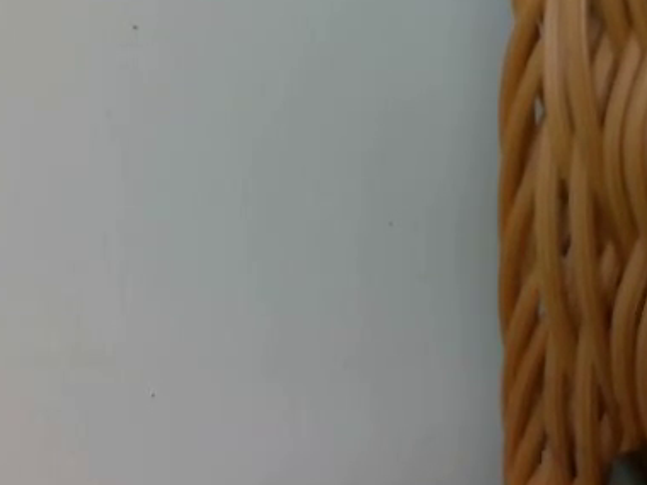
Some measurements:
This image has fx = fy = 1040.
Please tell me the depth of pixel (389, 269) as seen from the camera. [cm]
It's 25.5 centimetres away.

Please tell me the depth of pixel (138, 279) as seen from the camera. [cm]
It's 21.9 centimetres away.

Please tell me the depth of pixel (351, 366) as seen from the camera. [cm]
It's 25.2 centimetres away.

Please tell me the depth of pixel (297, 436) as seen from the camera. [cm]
It's 24.6 centimetres away.

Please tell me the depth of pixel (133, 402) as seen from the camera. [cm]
It's 22.1 centimetres away.

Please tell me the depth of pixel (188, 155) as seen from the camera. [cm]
It's 22.3 centimetres away.

